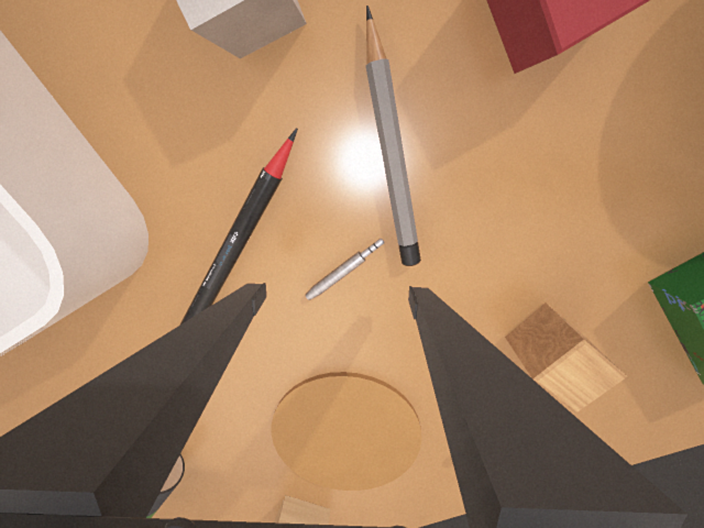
From where this photo was taken, how far away is the pen at 241,230 (metres)? Tell me briefly.
Looks like 0.172 m.
Where along the depth axis is the coaster at 347,431, counting from the camera (metres)? Tell me briefly.
Roughly 0.224 m from the viewpoint.
Find the real distance, not the image one, between the plug at 342,271 and the coaster at 347,431. (Unit: metres) Tell me briefly.
Just about 0.115 m.
Tell me the distance between the block at 562,359 and the point at 267,83. (Unit: metres) Tell me briefly.
0.186 m
the pencil at 391,144 further than 0.3 m from cam
Yes or no?
No
What's the depth to the point at 288,325 (metres)? Tell me briefly.
Around 0.202 m.
Please tell me the depth of the point at 98,193 as seen from the camera. (Unit: metres) Tell me briefly.
Roughly 0.162 m.
Under 0.091 m from the camera, the block at 562,359? Yes or no?
No
